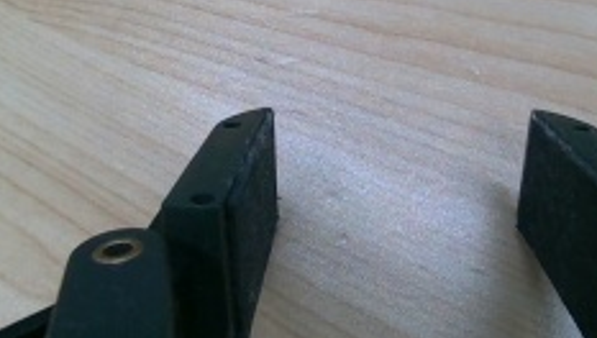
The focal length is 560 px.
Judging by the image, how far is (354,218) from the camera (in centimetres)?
10.8

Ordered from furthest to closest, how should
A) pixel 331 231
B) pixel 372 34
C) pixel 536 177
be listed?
pixel 372 34 > pixel 331 231 > pixel 536 177

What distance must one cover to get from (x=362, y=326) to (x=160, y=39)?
0.080 m

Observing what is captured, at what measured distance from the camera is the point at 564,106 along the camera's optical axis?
4.53 inches

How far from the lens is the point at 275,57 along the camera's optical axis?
127mm

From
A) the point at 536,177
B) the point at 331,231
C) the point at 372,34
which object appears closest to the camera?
the point at 536,177

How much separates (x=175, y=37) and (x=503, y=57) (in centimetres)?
7.6

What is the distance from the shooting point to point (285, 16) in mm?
132

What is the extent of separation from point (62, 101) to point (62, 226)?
0.030 meters

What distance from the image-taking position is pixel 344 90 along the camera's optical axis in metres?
0.122

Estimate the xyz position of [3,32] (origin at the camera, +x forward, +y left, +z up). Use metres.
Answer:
(0.137, 0.069, 0.033)

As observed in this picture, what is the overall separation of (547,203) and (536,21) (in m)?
0.061

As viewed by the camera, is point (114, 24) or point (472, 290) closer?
point (472, 290)

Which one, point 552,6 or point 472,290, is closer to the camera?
point 472,290

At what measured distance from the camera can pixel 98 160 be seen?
11.9cm

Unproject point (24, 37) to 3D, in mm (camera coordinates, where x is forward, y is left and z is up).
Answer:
(136, 64, 31)

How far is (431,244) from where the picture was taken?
10.5cm

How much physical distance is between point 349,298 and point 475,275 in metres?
0.024

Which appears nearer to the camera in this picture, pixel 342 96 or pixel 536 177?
pixel 536 177

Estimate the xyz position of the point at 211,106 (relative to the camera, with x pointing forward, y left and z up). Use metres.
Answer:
(0.123, 0.018, 0.014)

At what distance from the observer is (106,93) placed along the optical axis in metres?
0.127

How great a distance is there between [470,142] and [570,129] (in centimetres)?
3.2

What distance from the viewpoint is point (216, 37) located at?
0.431 ft
